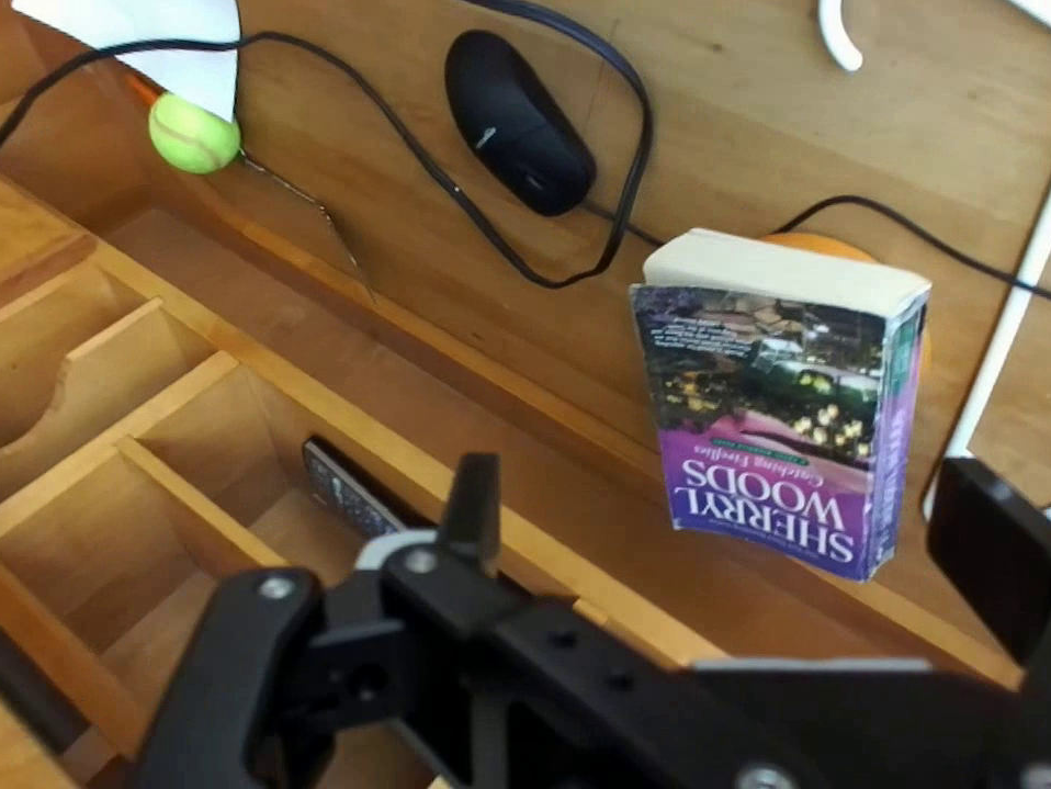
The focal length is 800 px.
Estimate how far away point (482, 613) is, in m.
0.099
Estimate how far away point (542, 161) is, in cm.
41.8
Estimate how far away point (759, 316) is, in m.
0.318
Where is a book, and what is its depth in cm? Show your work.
Pixel: (777, 324)
Opposite edges: (647, 379), (910, 431)
Apparent size = sqrt((910 - 647)^2 + (431 - 379)^2) = 268 px
Real size ≈ 11.3 cm
Distance = focal length * real size / apparent size = 800 * 11.3 / 268 = 33.7 cm
